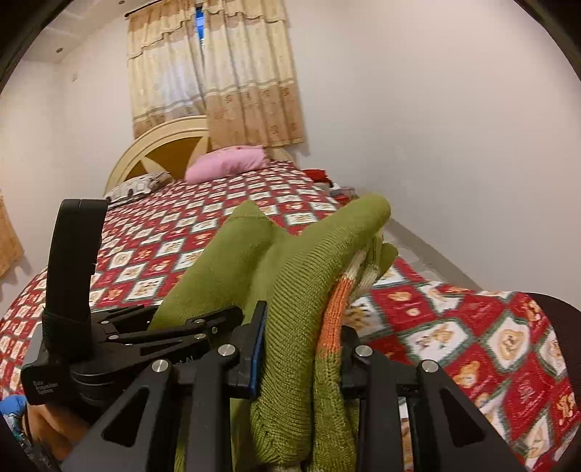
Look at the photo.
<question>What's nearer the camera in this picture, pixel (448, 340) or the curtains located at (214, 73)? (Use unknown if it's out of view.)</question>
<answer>pixel (448, 340)</answer>
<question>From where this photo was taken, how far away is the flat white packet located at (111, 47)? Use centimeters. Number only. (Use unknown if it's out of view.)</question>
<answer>unknown</answer>
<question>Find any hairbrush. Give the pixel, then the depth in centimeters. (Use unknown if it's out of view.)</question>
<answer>unknown</answer>
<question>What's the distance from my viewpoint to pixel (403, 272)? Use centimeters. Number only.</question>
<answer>38.8</answer>
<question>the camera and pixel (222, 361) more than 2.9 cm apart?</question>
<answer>Yes.</answer>
